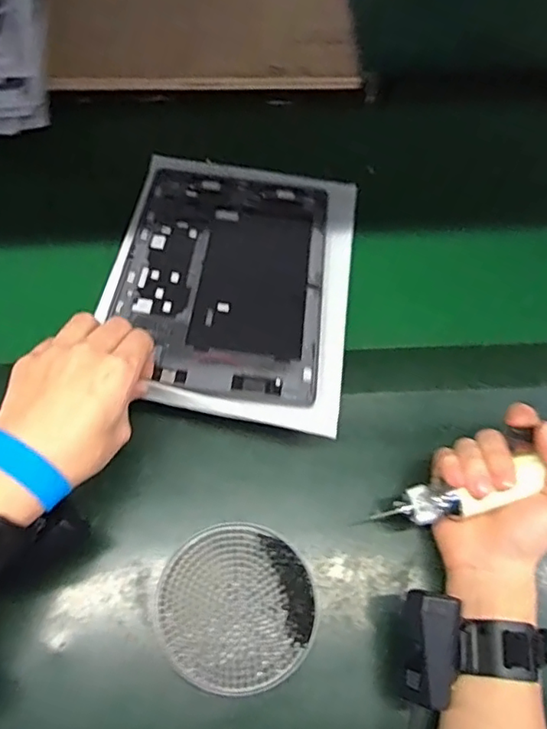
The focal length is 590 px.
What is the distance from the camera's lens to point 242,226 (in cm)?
54.6

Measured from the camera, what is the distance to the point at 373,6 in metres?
0.733

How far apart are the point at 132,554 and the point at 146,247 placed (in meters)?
0.260

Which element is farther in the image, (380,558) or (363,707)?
(380,558)

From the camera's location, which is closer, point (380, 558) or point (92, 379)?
point (92, 379)

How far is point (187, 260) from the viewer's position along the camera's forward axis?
51.5cm

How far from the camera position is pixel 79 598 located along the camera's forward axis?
1.327ft

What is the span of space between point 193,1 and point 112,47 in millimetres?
103

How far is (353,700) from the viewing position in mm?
398

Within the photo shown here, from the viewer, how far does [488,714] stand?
1.184ft

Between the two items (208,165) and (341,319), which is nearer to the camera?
(341,319)

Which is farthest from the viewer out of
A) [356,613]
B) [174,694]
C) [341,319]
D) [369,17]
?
[369,17]

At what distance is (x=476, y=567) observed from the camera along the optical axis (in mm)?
397

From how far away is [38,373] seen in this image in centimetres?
34.9

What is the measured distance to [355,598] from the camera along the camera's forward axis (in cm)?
42.5

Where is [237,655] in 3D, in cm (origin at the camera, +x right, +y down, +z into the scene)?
(-2.5, 20.5, 39.6)

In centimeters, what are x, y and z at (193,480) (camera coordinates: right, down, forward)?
(-6.3, 9.0, 44.6)

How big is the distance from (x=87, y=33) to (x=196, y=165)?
24.5 cm

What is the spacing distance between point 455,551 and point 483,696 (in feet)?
0.304

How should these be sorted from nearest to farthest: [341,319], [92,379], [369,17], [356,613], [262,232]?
1. [92,379]
2. [356,613]
3. [341,319]
4. [262,232]
5. [369,17]

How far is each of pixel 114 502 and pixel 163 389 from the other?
9.5 centimetres

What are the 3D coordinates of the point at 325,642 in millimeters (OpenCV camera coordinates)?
(38, 202, 413)

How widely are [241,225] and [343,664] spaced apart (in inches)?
14.87
